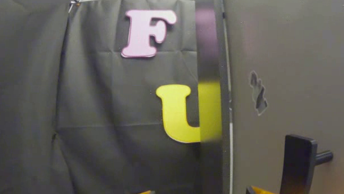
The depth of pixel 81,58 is 0.878 meters.
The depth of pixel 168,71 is 0.906 meters.
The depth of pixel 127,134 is 0.853 meters.
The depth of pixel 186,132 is 0.862 meters.
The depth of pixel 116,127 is 0.852 meters.
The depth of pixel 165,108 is 0.877 meters.
